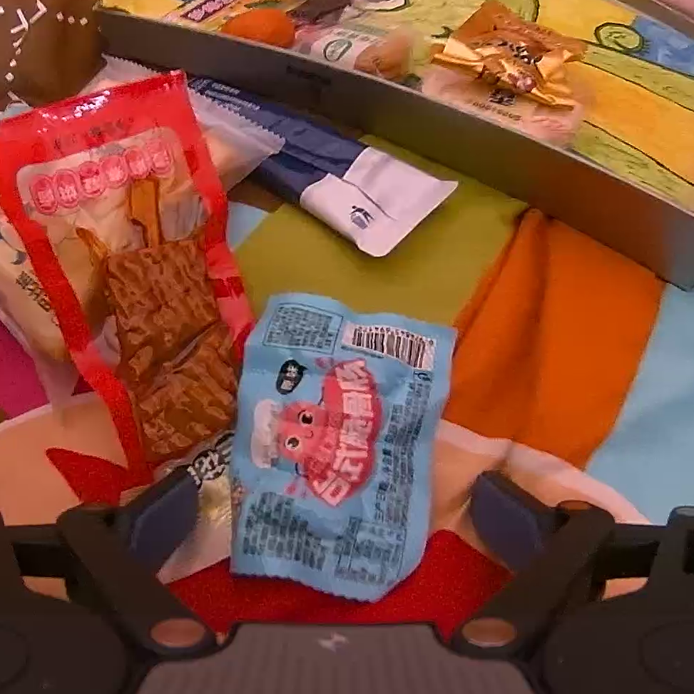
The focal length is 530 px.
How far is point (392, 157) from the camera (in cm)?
20.9
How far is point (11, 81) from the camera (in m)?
0.248
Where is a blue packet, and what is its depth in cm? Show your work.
Pixel: (343, 395)
Opposite edges: (236, 433), (431, 461)
Size in the image = sqrt((431 - 236)^2 + (461 - 433)^2) = 197 px
Real size ≈ 5.9 cm
Depth = focal length * real size / size in the image = 530 * 5.9 / 197 = 15.9 cm
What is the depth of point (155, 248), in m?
0.163
